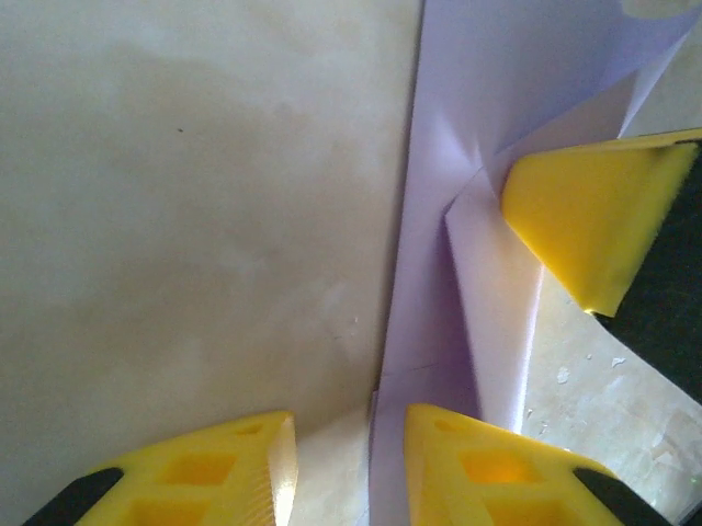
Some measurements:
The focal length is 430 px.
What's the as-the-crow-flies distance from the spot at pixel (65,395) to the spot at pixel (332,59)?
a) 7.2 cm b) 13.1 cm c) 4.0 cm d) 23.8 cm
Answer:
a
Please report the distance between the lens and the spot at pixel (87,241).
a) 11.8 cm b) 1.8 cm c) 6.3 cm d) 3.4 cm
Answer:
c
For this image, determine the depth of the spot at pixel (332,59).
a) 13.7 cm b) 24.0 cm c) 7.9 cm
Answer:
c
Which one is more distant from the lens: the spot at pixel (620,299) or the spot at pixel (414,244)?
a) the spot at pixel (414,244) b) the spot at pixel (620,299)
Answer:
a
